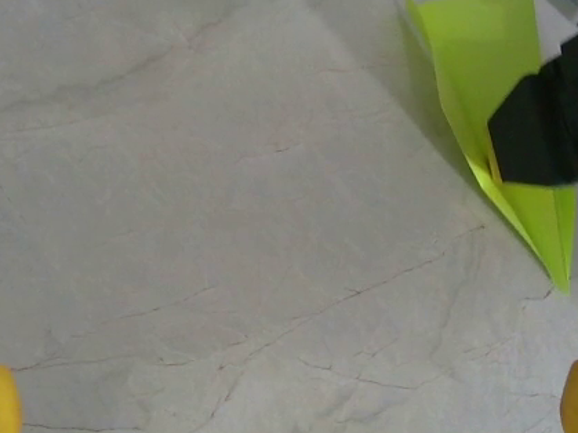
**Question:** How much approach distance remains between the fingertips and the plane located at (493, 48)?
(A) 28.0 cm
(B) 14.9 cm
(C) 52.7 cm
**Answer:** A

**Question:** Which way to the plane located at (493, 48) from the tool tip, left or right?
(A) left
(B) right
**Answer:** B

